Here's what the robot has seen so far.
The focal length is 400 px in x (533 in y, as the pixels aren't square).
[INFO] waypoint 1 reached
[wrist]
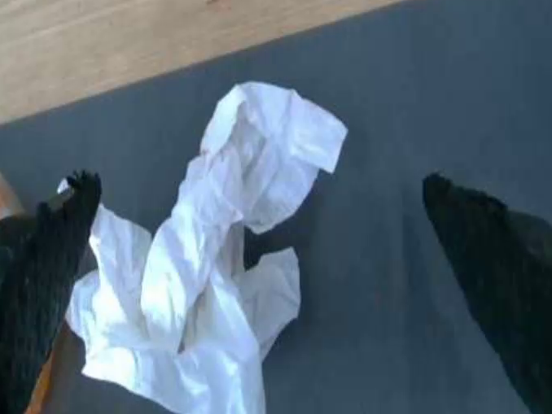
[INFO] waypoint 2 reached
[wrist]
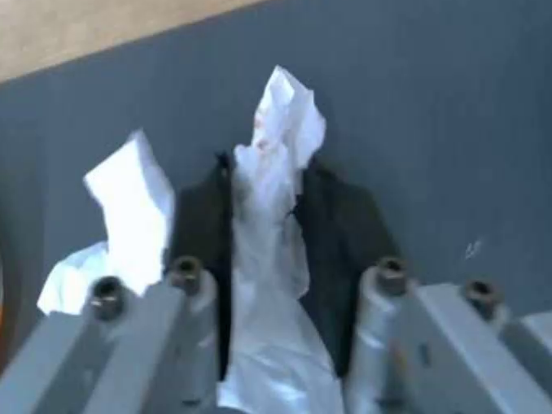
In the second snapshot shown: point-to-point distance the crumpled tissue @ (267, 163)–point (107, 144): 7.5cm
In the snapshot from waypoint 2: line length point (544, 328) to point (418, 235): 6.7cm
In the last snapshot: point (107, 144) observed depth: 15.6cm
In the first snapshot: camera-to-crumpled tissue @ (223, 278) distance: 12.1cm
